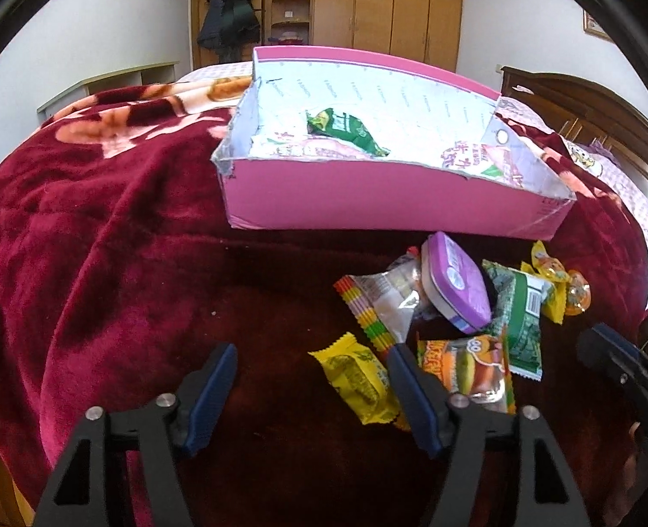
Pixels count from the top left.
> How far back from the lens is the yellow packet at (356, 380)?
(A) 5.0 cm
(B) 2.4 cm
(C) 22.3 cm
(D) 10.6 cm
D
> What depth would a depth sensor at the camera report for the red blanket at (105, 242)?
(A) 43.4 cm
(B) 11.9 cm
(C) 82.7 cm
(D) 22.7 cm
B
> How far back from the lens is the pink box at (365, 207)?
(A) 24.5 cm
(B) 14.4 cm
B
> From where this photo was taken, how far away is the surface at (138, 292)?
(A) 4.1 cm
(B) 12.1 cm
(C) 7.1 cm
(D) 20.7 cm
B
> Which is nearer in depth, the surface at (292, 51) or the surface at (440, 292)?
(A) the surface at (440, 292)
(B) the surface at (292, 51)
A
> How distant is the yellow packet at (356, 380) from the red blanket at (105, 242)?
(A) 15.9 cm
(B) 71.3 cm
(C) 33.7 cm
(D) 150.7 cm
A
> What's the camera depth reading for the surface at (482, 169)?
(A) 15.7 cm
(B) 9.4 cm
A
